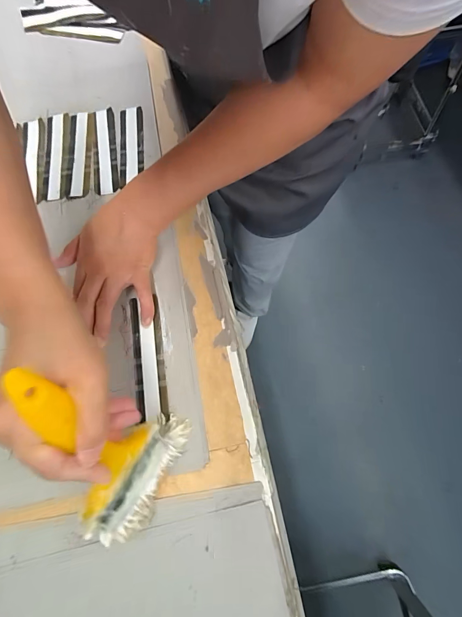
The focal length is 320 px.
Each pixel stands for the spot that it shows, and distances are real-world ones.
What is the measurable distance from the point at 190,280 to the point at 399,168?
1427mm

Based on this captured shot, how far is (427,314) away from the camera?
4.559ft

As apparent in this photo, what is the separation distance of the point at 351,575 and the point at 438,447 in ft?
1.961

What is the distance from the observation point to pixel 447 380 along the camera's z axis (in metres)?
1.284

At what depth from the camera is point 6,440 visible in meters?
0.178

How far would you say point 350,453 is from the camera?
1.390 metres

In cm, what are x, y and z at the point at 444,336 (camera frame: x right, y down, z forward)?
(88.3, 11.8, 134.0)

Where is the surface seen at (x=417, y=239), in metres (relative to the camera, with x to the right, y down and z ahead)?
(0.815, -0.299, 1.414)

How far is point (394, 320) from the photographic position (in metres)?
1.467

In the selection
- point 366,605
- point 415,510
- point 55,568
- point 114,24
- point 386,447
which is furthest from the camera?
point 386,447

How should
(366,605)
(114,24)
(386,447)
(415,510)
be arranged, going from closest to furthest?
(114,24), (366,605), (415,510), (386,447)

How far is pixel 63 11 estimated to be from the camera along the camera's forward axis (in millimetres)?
499

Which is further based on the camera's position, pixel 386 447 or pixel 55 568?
pixel 386 447

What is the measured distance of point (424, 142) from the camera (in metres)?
1.214

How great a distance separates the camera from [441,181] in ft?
4.475

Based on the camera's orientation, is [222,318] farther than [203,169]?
Yes

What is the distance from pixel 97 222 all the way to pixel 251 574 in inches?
13.92

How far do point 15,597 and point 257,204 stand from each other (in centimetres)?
56.1

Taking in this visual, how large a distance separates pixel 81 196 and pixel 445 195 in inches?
58.25

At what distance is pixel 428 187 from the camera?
4.530 ft

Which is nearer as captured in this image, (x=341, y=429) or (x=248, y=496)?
(x=248, y=496)

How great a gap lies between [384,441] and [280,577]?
4.285 ft

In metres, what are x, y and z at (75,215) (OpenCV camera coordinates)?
(-0.193, -0.116, 0.403)
